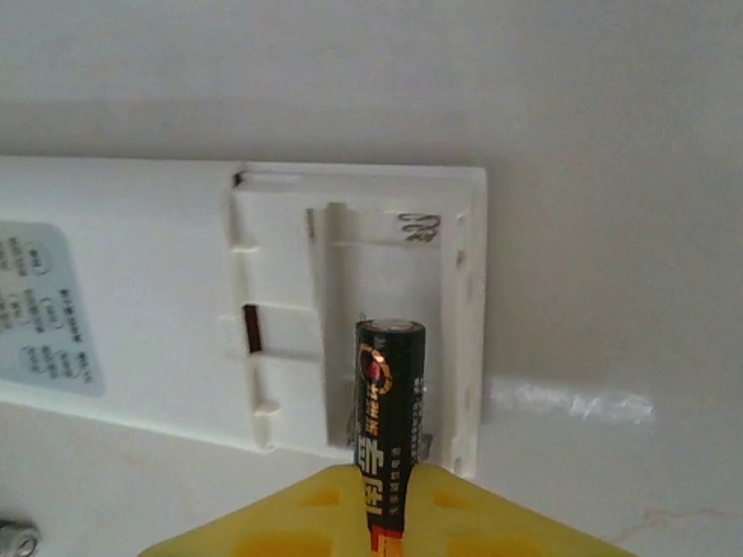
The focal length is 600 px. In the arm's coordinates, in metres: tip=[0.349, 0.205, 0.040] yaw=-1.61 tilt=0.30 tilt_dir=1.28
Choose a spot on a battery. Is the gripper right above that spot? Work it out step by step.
Battery: pixel (389, 391)
Where the gripper would land: (408, 453)
Error right in the picture ~ -0.001 m
Error up in the picture ~ 0.020 m
Picture right, in the arm's axes = (cos(yaw), sin(yaw)) = (cos(-1.61), sin(-1.61)) = (-0.039, -0.999)
Picture up, in the arm's axes = (-sin(yaw), cos(yaw)) = (0.999, -0.039)
Move = error right * picture right + error up * picture up = -0.001 * (-0.039, -0.999) + 0.020 * (0.999, -0.039) = (0.020, 0.000) m
New position = tip + move = (0.349, 0.205) + (0.020, 0.000) = (0.369, 0.205) m
Distance to move = sqrt(0.020**2 + 0.000**2) = 0.02000 m
Lined up (within 0.02 m)? 0.02000 >= 0.02, so no
